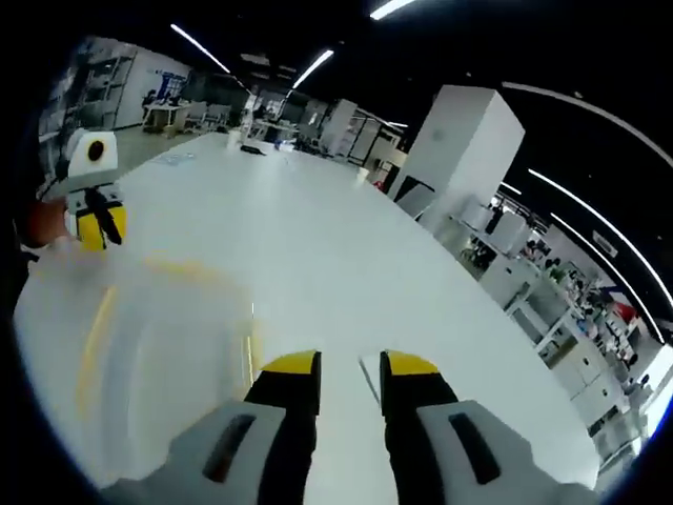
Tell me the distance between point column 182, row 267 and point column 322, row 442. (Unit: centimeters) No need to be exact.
Roughly 26 centimeters.
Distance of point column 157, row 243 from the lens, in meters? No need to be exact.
Approximately 0.24 meters.
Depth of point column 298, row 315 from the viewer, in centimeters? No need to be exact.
Around 25 centimeters.
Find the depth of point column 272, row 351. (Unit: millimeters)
The camera is 199 millimeters from point column 272, row 351.
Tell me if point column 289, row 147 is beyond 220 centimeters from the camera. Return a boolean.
false
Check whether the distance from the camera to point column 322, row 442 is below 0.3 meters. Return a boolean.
true
